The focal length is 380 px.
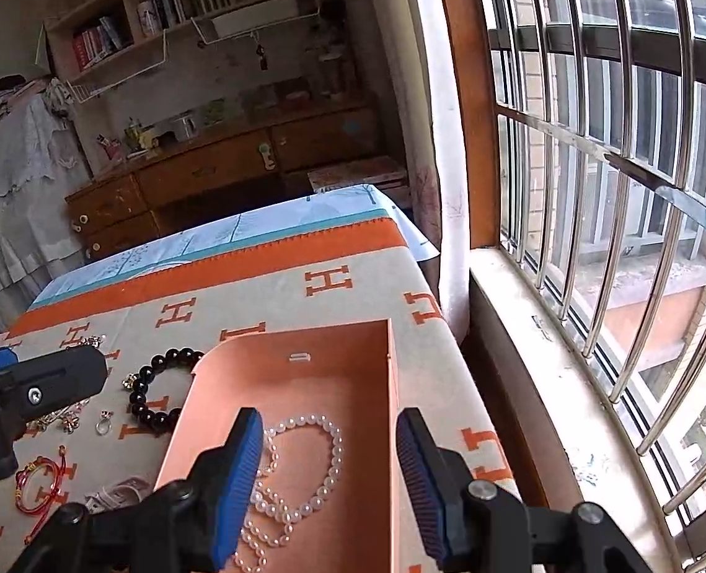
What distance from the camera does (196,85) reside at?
1.44m

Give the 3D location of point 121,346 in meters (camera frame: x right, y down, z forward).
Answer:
(-0.256, 0.063, 0.361)

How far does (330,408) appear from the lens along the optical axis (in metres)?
0.25

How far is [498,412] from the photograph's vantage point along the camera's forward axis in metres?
0.89

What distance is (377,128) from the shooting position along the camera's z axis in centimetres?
113.4

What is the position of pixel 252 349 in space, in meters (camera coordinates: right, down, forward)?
(-0.071, 0.044, 0.260)

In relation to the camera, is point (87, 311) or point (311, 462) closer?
point (311, 462)

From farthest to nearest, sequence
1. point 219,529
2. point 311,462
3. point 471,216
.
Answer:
point 471,216 → point 311,462 → point 219,529

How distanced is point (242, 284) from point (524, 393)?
604 mm

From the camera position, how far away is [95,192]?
1.13 metres

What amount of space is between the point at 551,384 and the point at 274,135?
102.9 cm

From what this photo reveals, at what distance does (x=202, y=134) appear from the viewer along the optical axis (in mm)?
1247

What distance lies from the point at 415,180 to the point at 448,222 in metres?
0.12

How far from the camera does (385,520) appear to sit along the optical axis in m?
0.17

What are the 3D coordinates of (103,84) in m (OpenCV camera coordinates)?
(-1.043, -0.904, 1.198)

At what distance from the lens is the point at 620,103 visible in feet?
1.36

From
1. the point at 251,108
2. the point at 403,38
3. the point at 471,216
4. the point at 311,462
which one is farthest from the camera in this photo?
the point at 251,108

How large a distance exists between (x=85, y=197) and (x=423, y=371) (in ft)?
4.63

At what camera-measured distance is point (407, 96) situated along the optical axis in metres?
0.69

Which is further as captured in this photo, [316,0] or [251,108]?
[251,108]

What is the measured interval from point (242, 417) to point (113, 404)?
0.27 metres

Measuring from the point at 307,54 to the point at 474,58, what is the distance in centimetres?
89.0

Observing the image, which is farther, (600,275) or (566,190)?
(566,190)
